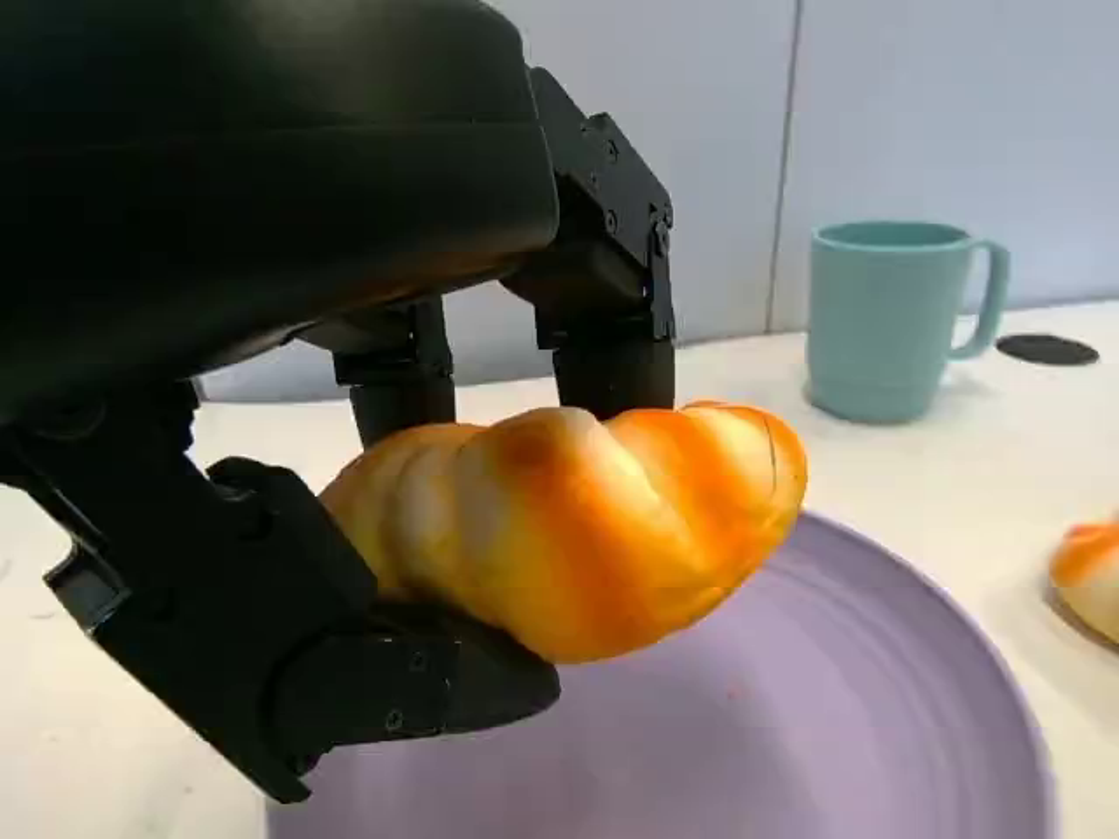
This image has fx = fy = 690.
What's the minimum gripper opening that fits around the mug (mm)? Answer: ~82 millimetres
